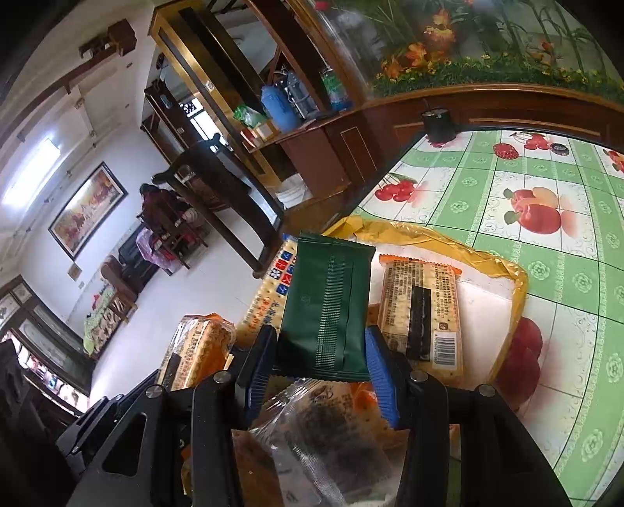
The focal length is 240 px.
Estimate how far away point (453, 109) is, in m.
0.771
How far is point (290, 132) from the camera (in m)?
1.343
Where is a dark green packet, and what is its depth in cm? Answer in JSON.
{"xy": [321, 335], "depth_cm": 11.9}
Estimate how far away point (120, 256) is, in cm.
330.5
